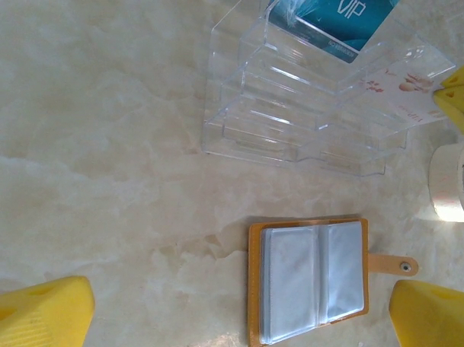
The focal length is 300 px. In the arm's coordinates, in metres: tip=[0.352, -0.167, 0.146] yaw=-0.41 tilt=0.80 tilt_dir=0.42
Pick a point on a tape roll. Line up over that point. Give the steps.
Tape roll: at (458, 165)
Going straight down, the gripper lands at: (129, 251)
Gap right in the picture ≈ 0.417 m
Gap up in the picture ≈ 0.093 m
Picture right, in the arm's axes = (cos(yaw), sin(yaw)) = (cos(-0.41), sin(-0.41)) = (0.917, -0.399)
Picture up, in the arm's axes = (-sin(yaw), cos(yaw)) = (0.399, 0.917)
Move = gap right * picture right + gap up * picture up = 0.417 * (0.917, -0.399) + 0.093 * (0.399, 0.917) = (0.419, -0.081) m
Target = tip + move = (0.352, -0.167) + (0.419, -0.081) = (0.771, -0.248) m
Length of the move = sqrt(0.419^2 + (-0.081)^2) = 0.427 m
Lined up already (within 0.02 m)? 0.427 >= 0.02, so no
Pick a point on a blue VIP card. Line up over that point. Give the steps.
Blue VIP card: at (337, 27)
Going straight down, the gripper lands at: (129, 251)
Gap right in the picture ≈ 0.107 m
Gap up in the picture ≈ 0.152 m
Picture right, in the arm's axes = (cos(yaw), sin(yaw)) = (cos(-0.41), sin(-0.41)) = (0.917, -0.399)
Picture up, in the arm's axes = (-sin(yaw), cos(yaw)) = (0.399, 0.917)
Move = gap right * picture right + gap up * picture up = 0.107 * (0.917, -0.399) + 0.152 * (0.399, 0.917) = (0.159, 0.097) m
Target = tip + move = (0.352, -0.167) + (0.159, 0.097) = (0.511, -0.070) m
Length of the move = sqrt(0.159^2 + 0.097^2) = 0.186 m
Lined up already (within 0.02 m)? 0.186 >= 0.02, so no
